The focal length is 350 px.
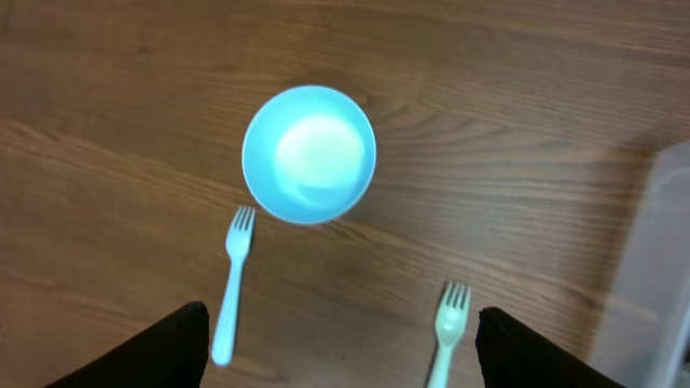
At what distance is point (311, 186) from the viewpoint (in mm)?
346

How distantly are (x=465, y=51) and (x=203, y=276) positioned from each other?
1.127 ft

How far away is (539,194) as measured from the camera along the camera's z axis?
1.016ft

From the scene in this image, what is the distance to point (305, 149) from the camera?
35.0 cm

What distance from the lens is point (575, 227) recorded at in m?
0.303

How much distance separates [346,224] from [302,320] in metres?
0.103

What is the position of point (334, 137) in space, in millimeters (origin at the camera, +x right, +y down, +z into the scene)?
(-11, -57, 344)

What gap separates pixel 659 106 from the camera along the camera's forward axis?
29.7 cm

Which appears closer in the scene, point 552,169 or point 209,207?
point 552,169

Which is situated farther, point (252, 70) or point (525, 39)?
point (252, 70)

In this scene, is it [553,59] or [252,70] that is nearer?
[553,59]

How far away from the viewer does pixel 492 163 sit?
1.045ft

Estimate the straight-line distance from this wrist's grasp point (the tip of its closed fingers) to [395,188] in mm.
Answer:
246

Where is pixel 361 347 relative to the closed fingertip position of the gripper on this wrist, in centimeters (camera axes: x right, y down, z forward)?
(1.5, 11.0, 23.3)

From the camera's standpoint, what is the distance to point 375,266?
331mm

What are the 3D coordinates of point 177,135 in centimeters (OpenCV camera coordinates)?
(-18.4, -6.5, 38.0)

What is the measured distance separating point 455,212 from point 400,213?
0.164 feet

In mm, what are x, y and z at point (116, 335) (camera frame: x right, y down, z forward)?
(-249, 153, 376)

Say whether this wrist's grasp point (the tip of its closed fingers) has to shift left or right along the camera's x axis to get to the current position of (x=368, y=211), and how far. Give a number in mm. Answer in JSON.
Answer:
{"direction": "right", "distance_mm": 22}

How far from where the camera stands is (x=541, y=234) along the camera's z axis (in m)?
0.308

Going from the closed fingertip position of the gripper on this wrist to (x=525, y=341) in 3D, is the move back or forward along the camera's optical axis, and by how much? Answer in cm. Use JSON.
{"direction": "back", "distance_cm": 2.2}

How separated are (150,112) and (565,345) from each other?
472mm

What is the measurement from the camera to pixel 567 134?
0.309m

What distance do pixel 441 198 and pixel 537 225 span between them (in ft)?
0.283

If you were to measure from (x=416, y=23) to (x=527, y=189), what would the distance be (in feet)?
0.622
